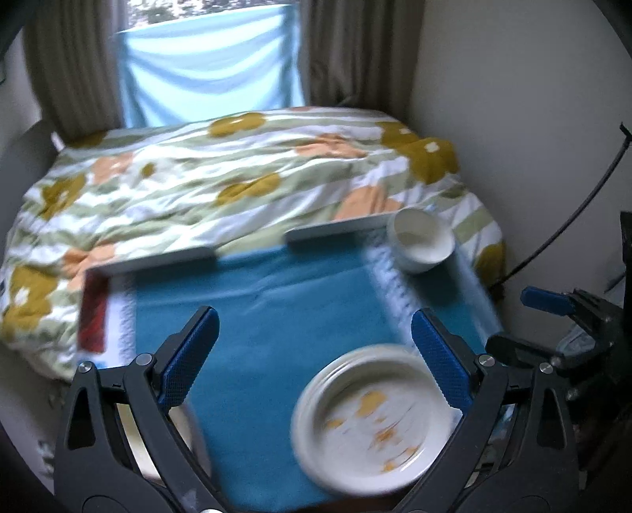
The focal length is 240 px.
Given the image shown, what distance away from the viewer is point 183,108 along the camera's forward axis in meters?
1.07

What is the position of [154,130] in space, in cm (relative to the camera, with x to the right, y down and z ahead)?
(-89.3, -61.5, 101.0)

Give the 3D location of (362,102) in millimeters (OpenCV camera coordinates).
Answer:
(261, -814, 1221)

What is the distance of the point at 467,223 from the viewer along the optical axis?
0.76 m

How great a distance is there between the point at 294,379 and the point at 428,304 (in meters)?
0.24

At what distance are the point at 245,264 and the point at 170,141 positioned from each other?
0.90 metres

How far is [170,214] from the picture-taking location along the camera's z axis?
2.231 ft

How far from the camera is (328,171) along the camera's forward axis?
0.76 m

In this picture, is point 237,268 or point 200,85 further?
point 200,85

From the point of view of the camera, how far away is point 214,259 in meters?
0.38

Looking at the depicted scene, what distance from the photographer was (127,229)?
24.66 inches

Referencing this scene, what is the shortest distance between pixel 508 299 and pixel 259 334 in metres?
0.99

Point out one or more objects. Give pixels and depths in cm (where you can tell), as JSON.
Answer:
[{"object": "plates", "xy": [371, 418], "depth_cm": 23.8}, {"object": "floral quilt", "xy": [237, 178], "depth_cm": 78.7}, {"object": "black cable", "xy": [575, 216]}]

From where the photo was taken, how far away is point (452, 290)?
1.235 feet

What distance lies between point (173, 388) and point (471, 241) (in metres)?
0.87

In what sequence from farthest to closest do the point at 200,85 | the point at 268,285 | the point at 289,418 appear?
the point at 200,85, the point at 268,285, the point at 289,418

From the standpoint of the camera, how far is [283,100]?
4.194 feet
